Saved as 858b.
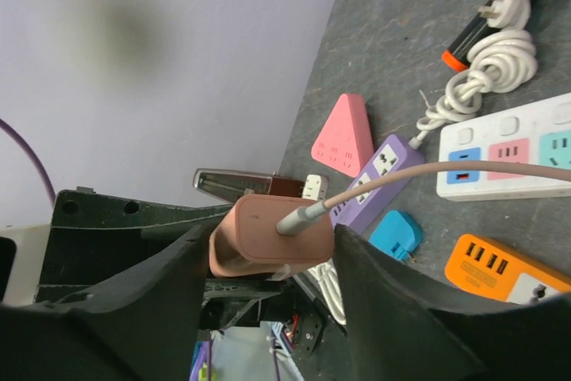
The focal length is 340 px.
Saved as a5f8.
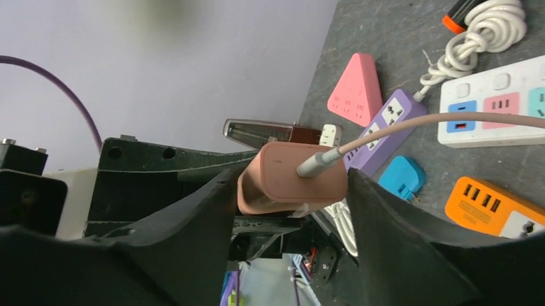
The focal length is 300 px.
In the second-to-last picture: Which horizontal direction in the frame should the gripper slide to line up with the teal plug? Right.
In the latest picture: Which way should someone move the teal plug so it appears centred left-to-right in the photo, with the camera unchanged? Left.
